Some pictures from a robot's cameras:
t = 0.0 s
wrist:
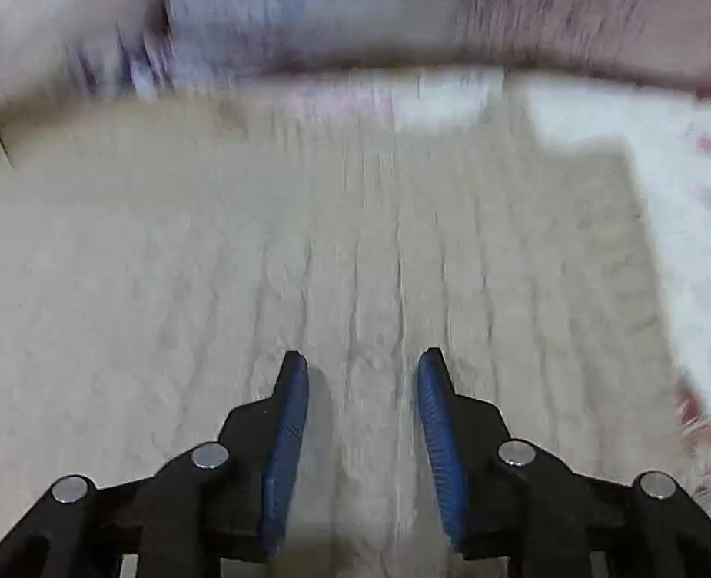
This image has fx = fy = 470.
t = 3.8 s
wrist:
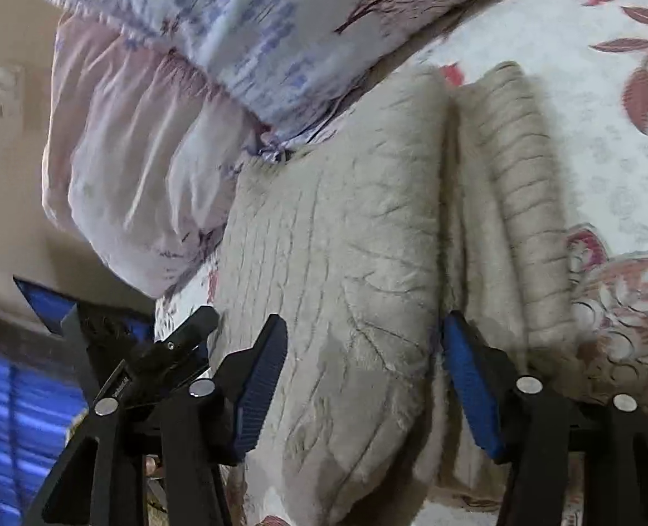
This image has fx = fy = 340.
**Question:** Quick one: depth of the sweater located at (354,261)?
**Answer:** I'd say 144 millimetres.

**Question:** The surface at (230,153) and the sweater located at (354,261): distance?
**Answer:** My estimate is 256 millimetres.

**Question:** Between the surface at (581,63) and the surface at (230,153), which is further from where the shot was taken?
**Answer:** The surface at (230,153), by depth.

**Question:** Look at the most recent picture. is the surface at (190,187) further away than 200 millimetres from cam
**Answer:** yes

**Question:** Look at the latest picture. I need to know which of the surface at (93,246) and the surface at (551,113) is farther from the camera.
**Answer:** It would be the surface at (93,246).

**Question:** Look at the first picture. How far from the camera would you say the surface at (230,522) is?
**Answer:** Estimated at 68 millimetres.

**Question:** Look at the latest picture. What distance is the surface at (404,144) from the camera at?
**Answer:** It's 137 millimetres away.

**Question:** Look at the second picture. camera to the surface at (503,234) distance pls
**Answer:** Close to 121 millimetres.

